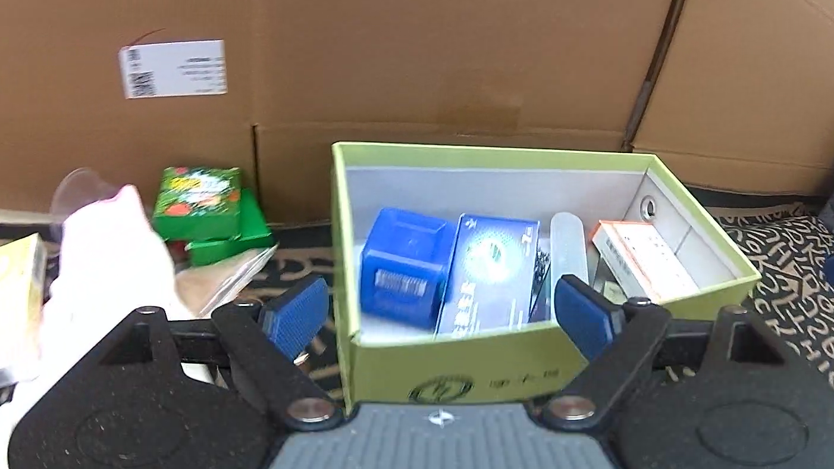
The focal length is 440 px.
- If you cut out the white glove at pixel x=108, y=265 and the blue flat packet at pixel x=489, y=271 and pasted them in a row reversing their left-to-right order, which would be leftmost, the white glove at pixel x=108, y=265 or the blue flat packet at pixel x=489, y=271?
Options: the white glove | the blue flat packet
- the blue flat packet
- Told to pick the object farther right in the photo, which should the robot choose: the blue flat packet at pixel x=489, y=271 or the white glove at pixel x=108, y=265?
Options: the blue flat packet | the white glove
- the blue flat packet
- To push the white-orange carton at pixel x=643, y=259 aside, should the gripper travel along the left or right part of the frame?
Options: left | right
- right
